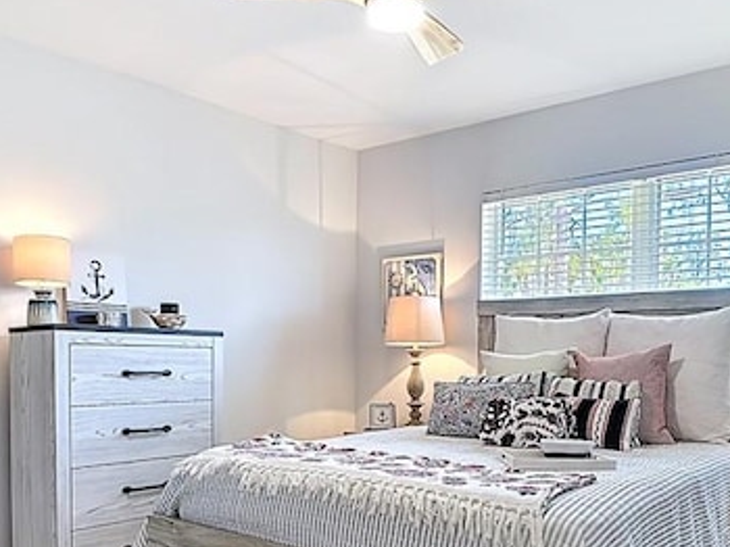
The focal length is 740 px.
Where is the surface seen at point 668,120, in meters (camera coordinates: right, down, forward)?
(1.52, -0.76, 3.68)

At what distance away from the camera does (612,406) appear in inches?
110

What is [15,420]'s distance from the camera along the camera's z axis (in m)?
3.29

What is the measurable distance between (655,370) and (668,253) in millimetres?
864

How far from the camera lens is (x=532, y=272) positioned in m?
4.19

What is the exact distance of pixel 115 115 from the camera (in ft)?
12.8

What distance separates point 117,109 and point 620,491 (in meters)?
3.09

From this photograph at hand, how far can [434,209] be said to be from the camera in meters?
4.67

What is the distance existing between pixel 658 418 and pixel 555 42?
5.55 ft

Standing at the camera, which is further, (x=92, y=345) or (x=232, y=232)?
(x=232, y=232)

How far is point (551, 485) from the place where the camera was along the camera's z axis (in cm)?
188

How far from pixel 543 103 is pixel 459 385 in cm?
171

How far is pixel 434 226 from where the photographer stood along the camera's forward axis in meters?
4.65

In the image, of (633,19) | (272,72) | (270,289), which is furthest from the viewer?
(270,289)

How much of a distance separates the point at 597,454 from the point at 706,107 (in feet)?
6.26

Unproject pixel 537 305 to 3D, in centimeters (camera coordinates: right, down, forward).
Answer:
(95, 18, 403)

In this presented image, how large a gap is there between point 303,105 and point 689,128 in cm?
205

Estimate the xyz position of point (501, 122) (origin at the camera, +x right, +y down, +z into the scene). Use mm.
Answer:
(807, -876, 4391)

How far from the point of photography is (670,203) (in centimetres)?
365

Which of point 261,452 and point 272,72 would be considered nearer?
point 261,452

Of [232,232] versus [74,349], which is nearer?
[74,349]

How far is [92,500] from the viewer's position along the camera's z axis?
3.17m

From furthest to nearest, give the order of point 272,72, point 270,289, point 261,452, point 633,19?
point 270,289, point 272,72, point 633,19, point 261,452
